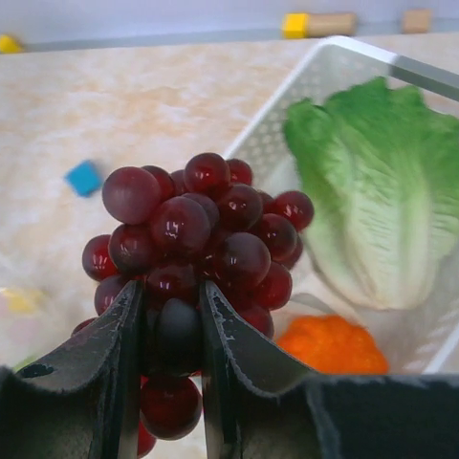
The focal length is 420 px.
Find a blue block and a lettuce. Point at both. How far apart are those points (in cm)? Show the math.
Blue block: at (84, 181), depth ~ 46.8 cm
Lettuce: at (385, 164), depth ~ 29.0 cm
Offset in the image plane ~ 25.5 cm
Depth offset = 46.8 - 29.0 = 17.8 cm
Total distance = sqrt(offset in the image plane**2 + depth offset**2) = sqrt(25.5**2 + 17.8**2) = 31.1 cm
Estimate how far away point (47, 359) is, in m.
0.082
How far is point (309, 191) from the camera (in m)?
0.332
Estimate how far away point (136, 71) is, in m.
0.534
